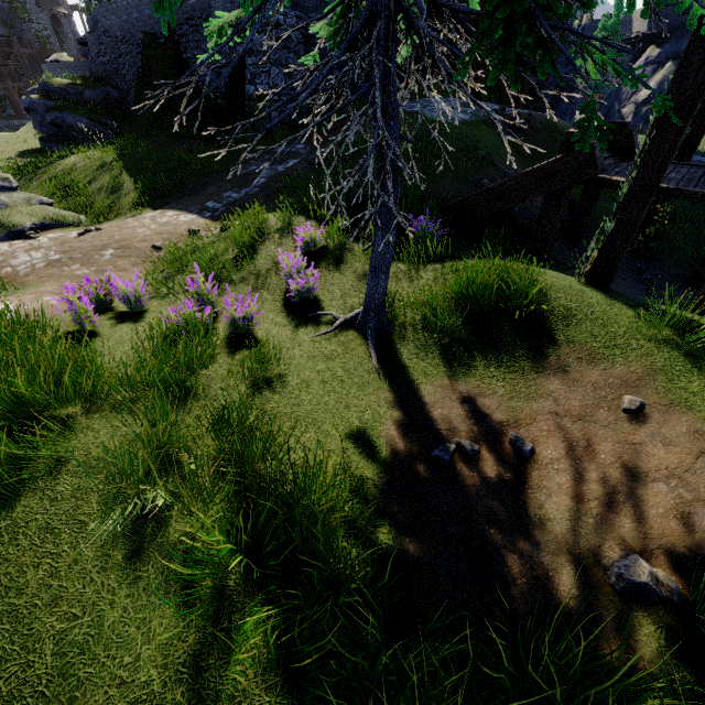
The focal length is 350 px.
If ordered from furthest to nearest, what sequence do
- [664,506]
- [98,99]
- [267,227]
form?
[98,99] → [267,227] → [664,506]

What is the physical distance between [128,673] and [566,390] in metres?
4.39

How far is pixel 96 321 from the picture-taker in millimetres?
5078

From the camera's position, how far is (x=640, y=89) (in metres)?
38.1

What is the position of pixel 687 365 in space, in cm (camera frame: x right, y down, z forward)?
(354, 13, 372)

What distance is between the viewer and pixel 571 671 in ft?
6.03

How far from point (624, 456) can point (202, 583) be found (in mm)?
3710

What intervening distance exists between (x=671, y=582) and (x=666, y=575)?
5cm

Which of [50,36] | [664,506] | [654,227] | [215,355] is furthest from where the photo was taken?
[50,36]

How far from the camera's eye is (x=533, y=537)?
2828 millimetres

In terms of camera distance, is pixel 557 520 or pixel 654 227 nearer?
pixel 557 520

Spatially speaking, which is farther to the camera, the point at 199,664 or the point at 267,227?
the point at 267,227

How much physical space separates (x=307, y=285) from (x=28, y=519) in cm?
433

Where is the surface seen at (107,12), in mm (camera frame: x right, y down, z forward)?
(-14352, -19899, 20641)

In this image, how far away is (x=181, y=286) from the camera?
248 inches

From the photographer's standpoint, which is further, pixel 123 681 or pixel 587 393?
pixel 587 393

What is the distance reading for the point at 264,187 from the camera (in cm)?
1052

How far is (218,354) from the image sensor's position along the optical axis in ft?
14.5

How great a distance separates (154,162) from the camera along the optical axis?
14.0 m

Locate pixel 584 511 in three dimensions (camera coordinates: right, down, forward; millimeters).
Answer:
(1972, 1354, 2998)

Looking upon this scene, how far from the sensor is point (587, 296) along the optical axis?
475 centimetres

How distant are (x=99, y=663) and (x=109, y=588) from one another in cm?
39

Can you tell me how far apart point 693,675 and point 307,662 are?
7.25 feet
